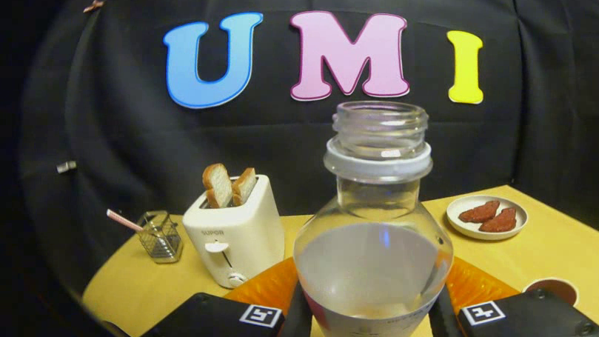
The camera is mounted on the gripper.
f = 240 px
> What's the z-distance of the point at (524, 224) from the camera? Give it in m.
about 0.315 m
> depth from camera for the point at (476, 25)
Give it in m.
about 0.553 m
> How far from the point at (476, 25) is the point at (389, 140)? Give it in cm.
about 95.5 cm
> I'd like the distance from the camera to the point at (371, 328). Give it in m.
about 0.077 m
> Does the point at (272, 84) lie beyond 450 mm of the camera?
yes
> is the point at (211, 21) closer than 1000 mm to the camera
yes
